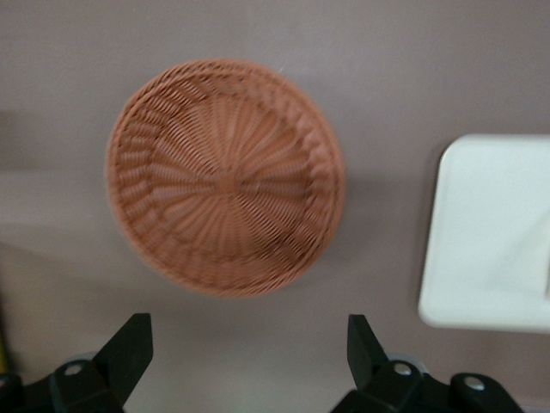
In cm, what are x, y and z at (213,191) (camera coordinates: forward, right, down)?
(45.1, -8.6, -2.6)

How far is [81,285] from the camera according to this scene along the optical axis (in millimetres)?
524

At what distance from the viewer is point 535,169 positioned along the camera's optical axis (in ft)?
1.375

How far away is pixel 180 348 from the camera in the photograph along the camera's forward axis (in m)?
0.543

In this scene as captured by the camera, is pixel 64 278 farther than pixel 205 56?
Yes

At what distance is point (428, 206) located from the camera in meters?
0.445

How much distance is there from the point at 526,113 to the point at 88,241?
2.034 ft

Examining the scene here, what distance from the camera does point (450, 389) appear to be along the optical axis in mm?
98

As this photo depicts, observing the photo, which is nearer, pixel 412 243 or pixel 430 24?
pixel 430 24

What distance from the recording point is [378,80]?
1.334 ft

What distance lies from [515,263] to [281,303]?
33.2cm

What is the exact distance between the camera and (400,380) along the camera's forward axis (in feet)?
0.321

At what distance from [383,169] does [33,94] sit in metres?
0.478

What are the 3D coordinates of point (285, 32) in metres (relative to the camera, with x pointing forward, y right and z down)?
(0.400, 0.010, -0.215)

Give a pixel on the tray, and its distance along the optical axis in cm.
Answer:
(494, 232), 44.6 cm

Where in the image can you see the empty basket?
(225, 175)

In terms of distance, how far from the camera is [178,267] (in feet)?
1.485

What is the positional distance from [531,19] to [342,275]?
38.0 cm
